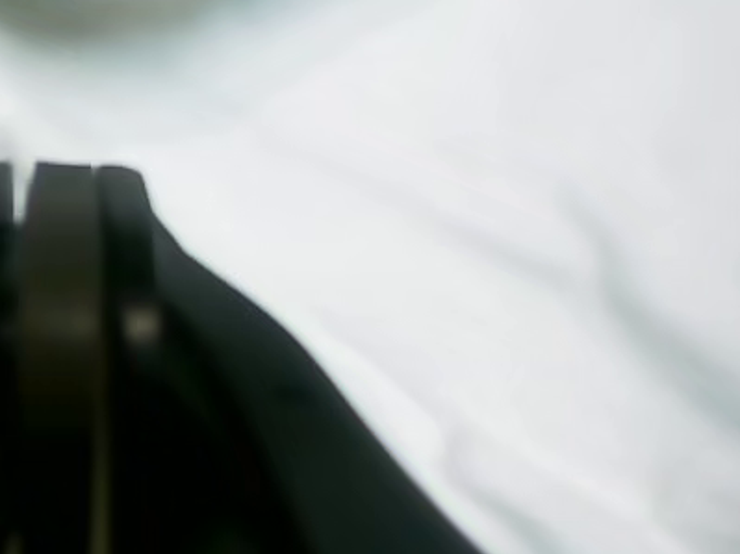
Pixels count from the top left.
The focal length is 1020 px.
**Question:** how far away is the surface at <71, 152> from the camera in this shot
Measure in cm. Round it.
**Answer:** 17 cm

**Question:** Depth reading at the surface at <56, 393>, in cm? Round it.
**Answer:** 9 cm

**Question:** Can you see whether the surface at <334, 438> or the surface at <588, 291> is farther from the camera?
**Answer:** the surface at <588, 291>

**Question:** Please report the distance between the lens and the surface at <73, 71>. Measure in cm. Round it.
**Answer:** 17 cm

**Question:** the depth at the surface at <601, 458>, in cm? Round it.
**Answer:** 18 cm

